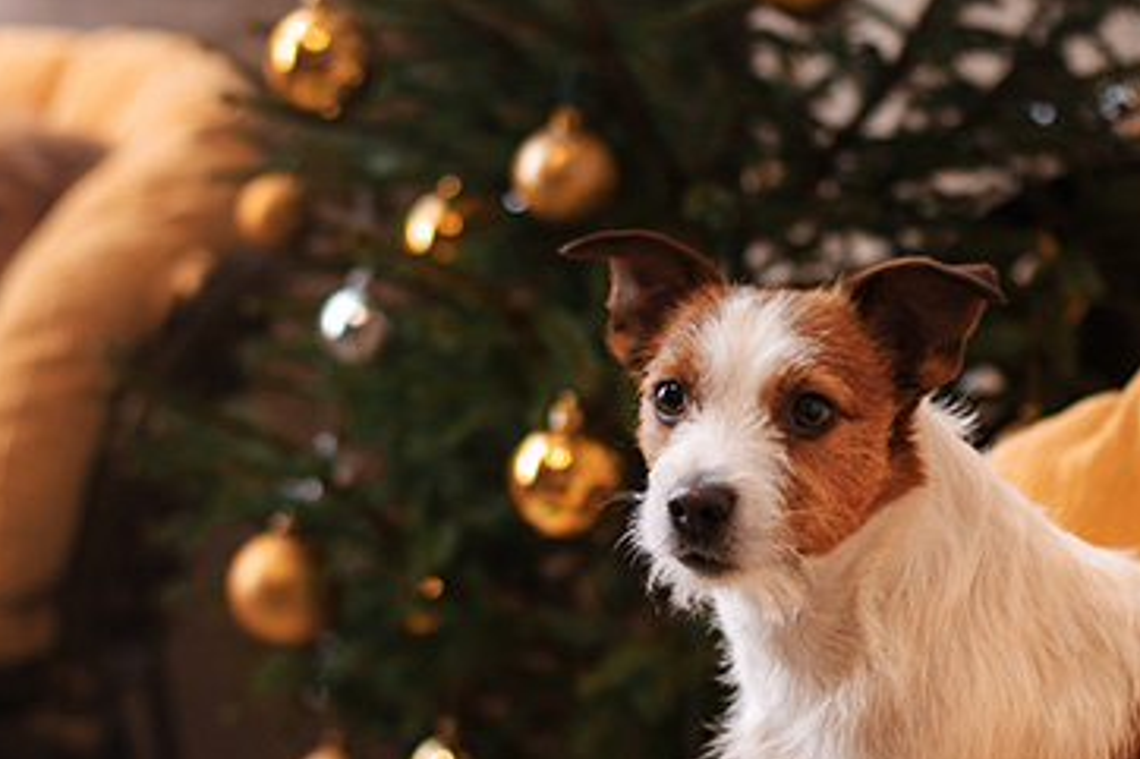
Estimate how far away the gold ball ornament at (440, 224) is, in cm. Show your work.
Edges: (460, 179), (416, 256)
Actual size ≈ 8.0 cm
Size in the image = √((460 - 416)² + (256 - 179)²) = 89 px
Focal length ≈ 1890 px
Depth = focal length × actual size / size in the image = 1890 × 8.0 / 89 = 169.9 cm
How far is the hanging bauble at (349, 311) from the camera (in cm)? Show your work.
Edges: (354, 269), (354, 365)
Actual size ≈ 9.2 cm
Size in the image = 365 - 269 = 96 px
Depth = focal length × actual size / size in the image = 1890 × 9.2 / 96 = 181.1 cm
